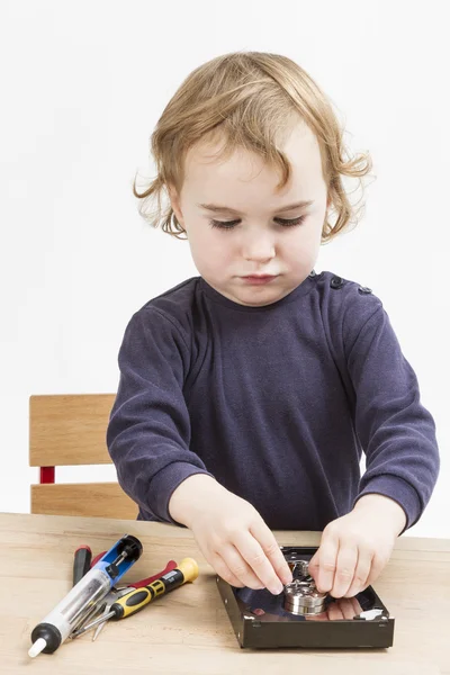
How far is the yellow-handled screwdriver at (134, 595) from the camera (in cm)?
128.3
